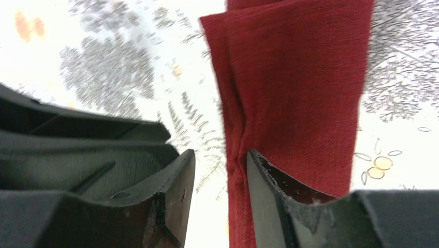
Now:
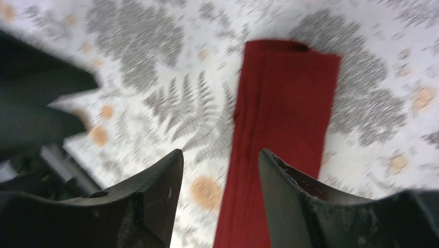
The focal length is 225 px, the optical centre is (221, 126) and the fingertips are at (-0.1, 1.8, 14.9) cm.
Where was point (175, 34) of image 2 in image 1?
[141, 58]
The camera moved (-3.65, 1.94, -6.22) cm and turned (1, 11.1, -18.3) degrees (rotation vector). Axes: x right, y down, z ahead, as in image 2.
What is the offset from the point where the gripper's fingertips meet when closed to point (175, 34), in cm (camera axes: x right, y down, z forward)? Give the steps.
In image 1: (141, 58)
Lens distortion: small
With the camera's turn undone = (141, 58) rotated by (-1, -11.1, 18.3) degrees = (117, 26)
Parallax in x = 117 - 175 = -58 px
Pixels from centre = 117 - 221 = -104 px
Depth = (focal length * move right - pixels from centre * move ahead) / parallax = (225 * (-3.65) - (-104) * (-6.22)) / (-58) = (-821.25 - 646.88) / (-58) = -1468.13 / (-58) = 25.3 cm
Right of the camera ~ -5.3 cm
Down from the camera ~ -10.5 cm
Offset = (right, down, depth) - fingertips = (-5.3, -10.5, 25.3) - (-0.1, 1.8, 14.9) = (-5.2, -12.3, 10.4) cm
Between the fingers? no
